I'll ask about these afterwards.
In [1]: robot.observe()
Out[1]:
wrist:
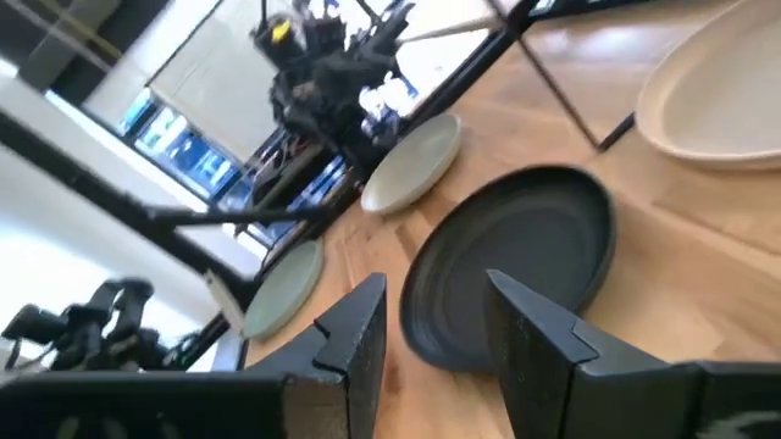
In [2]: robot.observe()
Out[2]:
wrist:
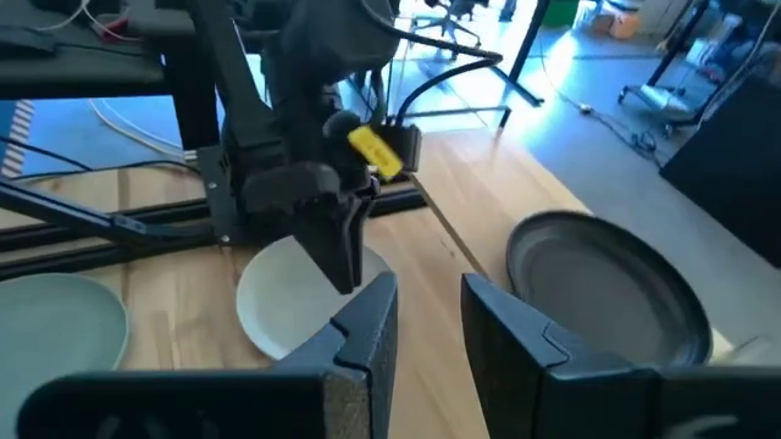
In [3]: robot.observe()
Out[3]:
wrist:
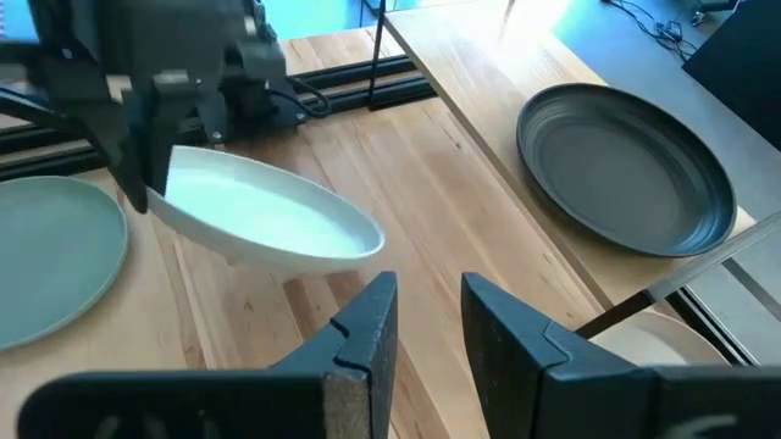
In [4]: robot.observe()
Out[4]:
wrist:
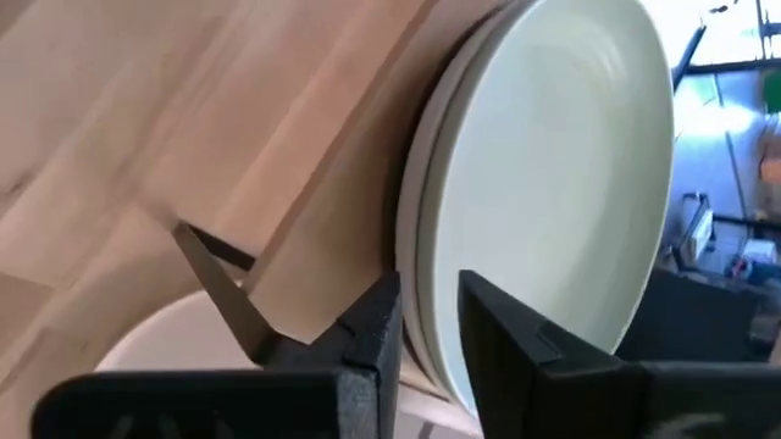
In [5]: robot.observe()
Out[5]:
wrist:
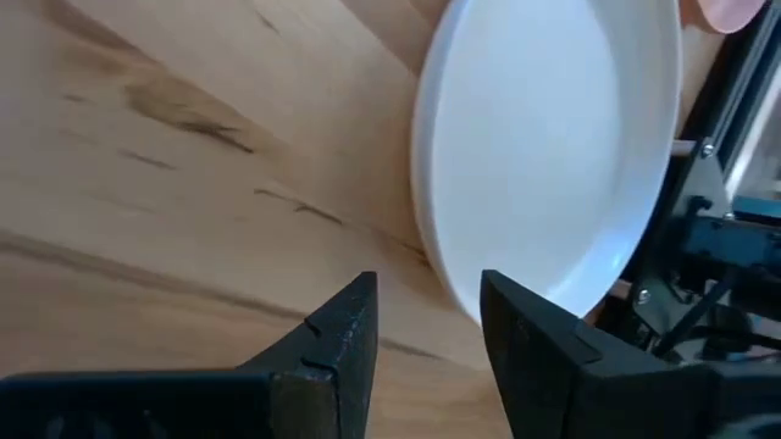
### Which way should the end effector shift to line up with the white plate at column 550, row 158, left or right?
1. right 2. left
1

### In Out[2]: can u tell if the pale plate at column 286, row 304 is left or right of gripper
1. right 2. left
2

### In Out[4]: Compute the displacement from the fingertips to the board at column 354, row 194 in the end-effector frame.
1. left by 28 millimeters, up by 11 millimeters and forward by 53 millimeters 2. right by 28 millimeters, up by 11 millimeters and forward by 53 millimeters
1

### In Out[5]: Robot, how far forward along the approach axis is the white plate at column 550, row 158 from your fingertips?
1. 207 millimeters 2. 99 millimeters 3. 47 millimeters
2

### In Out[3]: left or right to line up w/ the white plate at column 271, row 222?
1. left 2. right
1

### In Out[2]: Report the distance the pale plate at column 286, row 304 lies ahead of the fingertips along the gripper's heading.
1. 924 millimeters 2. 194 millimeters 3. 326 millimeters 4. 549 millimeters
3

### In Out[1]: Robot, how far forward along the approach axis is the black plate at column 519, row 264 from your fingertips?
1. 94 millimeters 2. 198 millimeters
2

